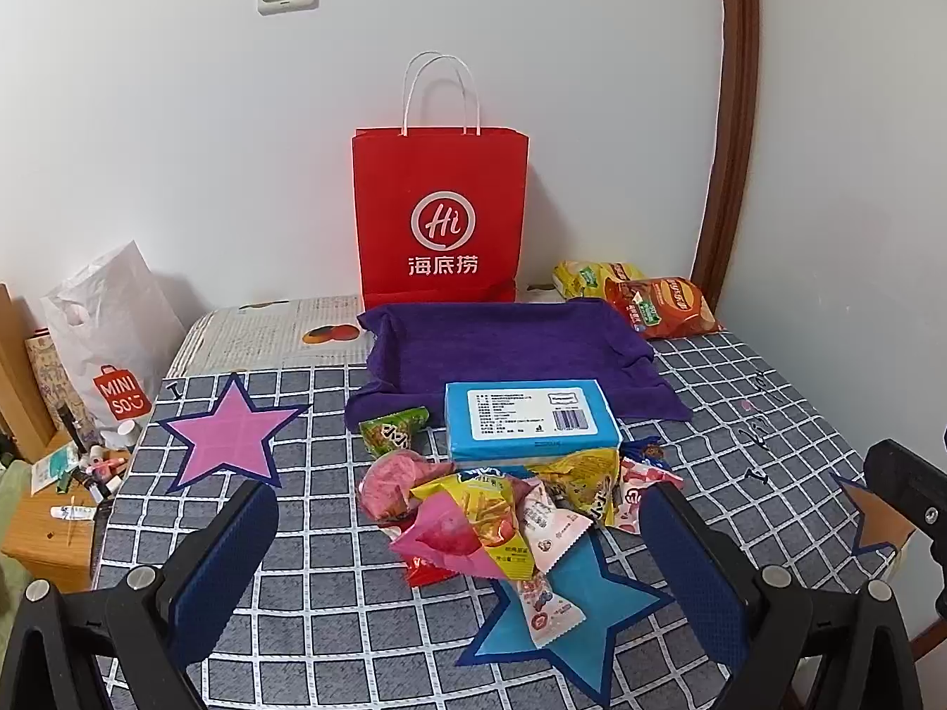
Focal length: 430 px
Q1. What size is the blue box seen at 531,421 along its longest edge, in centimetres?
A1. 15.8cm

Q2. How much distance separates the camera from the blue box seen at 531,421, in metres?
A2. 0.381m

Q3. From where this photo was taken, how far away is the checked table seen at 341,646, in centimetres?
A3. 24.9cm

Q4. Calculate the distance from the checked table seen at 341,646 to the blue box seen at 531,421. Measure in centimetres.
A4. 24.7cm

